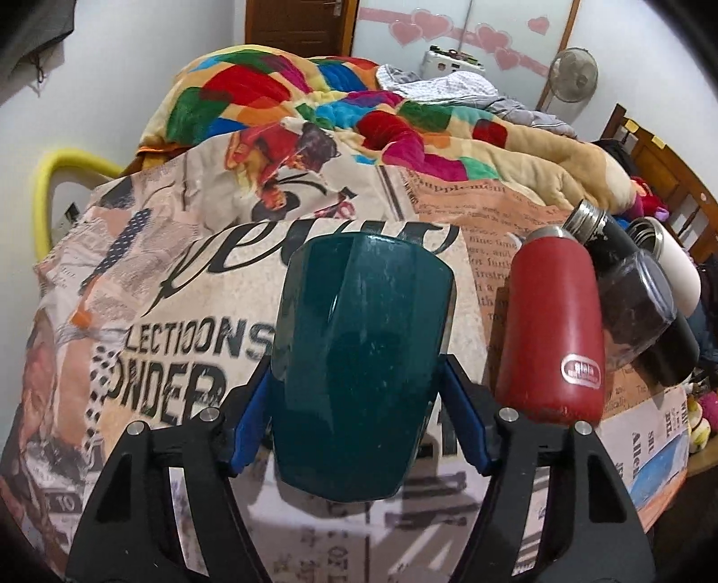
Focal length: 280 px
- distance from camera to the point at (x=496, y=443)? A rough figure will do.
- I'd estimate 0.06m.
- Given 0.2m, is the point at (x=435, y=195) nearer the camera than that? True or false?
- false
